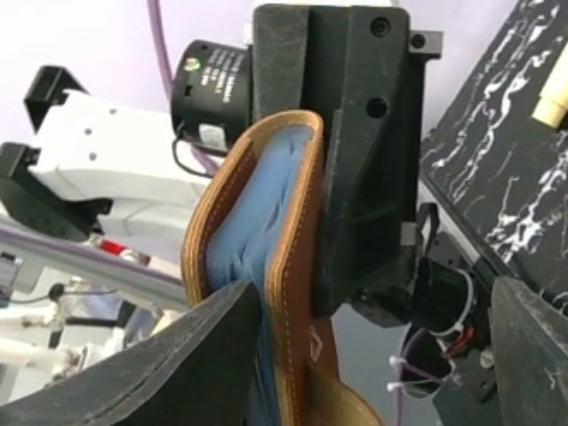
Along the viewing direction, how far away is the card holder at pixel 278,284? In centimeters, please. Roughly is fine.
14 centimeters.
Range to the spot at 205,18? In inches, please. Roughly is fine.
30 inches.
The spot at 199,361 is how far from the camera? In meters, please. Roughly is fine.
0.10 meters.
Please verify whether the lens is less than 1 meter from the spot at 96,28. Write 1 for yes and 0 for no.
1
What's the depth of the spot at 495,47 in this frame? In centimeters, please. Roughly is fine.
75 centimeters.
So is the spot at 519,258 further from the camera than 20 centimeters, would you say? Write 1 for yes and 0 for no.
1
